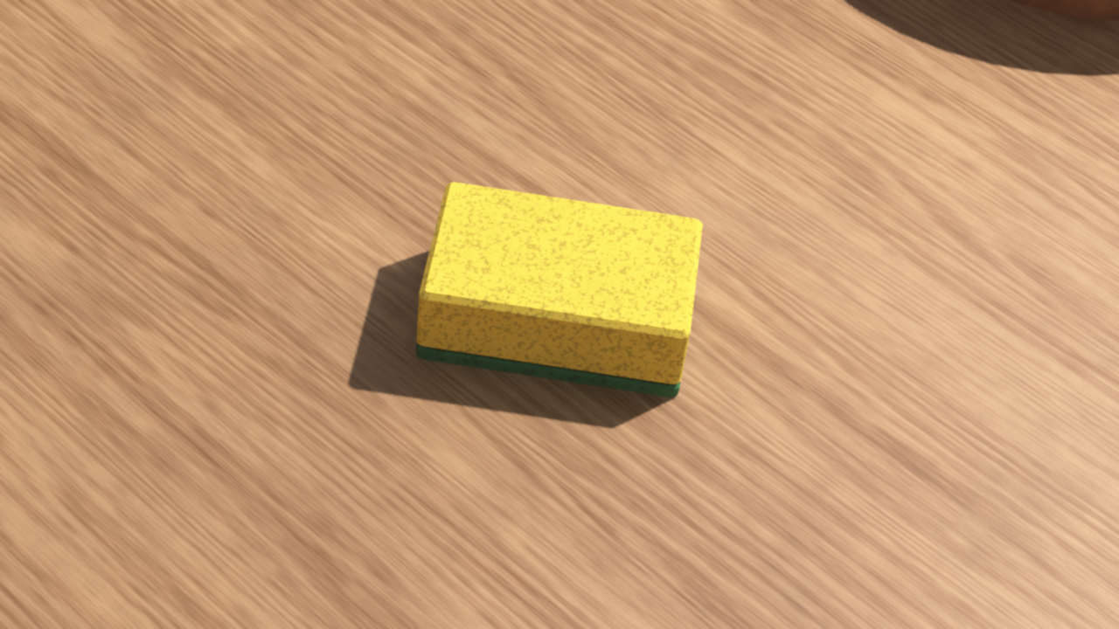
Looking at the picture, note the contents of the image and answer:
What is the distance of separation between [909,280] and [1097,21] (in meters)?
0.202

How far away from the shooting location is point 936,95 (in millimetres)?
895

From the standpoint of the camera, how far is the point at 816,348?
0.785 meters

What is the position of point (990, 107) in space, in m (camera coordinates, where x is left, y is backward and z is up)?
(-0.181, -0.893, 0.087)

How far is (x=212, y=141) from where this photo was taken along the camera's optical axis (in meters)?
0.835

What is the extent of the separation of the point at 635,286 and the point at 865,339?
0.098m

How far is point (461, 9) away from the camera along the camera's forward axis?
0.908 m

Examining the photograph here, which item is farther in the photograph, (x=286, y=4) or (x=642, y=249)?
(x=286, y=4)

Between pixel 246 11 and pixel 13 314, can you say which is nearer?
pixel 13 314

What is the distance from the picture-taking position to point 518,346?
2.463 feet

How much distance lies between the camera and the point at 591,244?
0.764 metres

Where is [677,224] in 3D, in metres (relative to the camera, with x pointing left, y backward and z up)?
(-0.043, -0.776, 0.033)

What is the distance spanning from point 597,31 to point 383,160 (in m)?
0.126

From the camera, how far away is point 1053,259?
83.0 centimetres

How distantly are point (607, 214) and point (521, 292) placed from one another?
0.053 m

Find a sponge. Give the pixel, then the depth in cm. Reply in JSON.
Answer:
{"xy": [559, 289], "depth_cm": 74.6}

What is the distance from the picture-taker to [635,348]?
0.744 meters

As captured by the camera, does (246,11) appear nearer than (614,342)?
No
